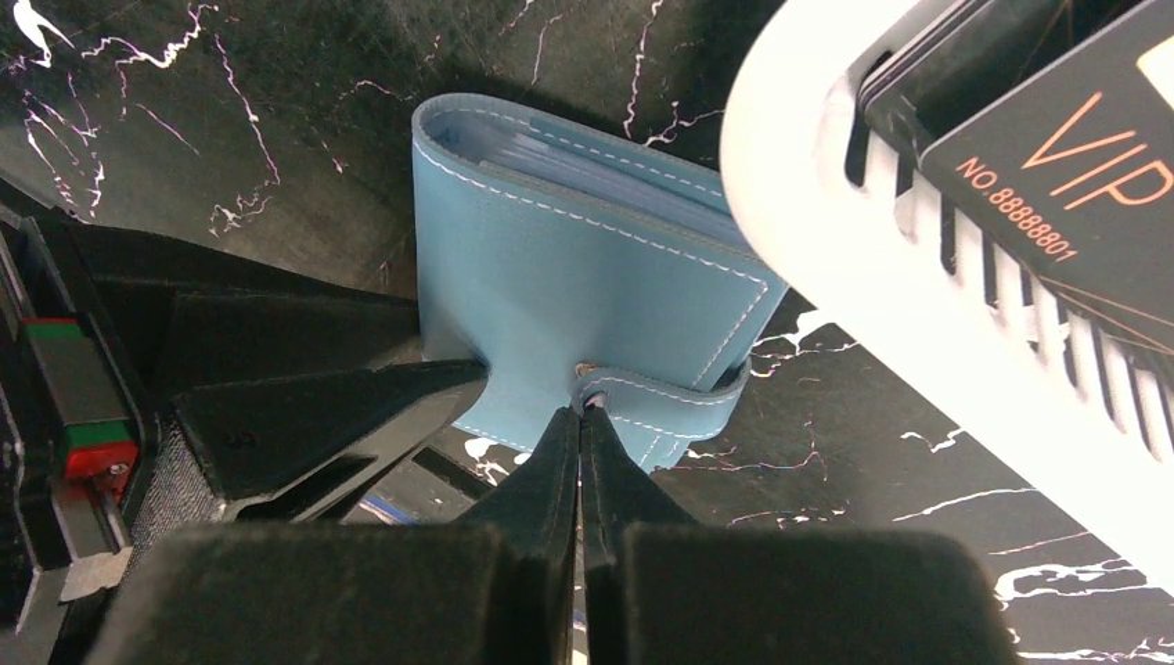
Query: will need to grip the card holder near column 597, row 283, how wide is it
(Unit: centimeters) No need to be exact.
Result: approx. 7 centimeters
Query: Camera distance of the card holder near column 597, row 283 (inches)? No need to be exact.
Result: approx. 5 inches
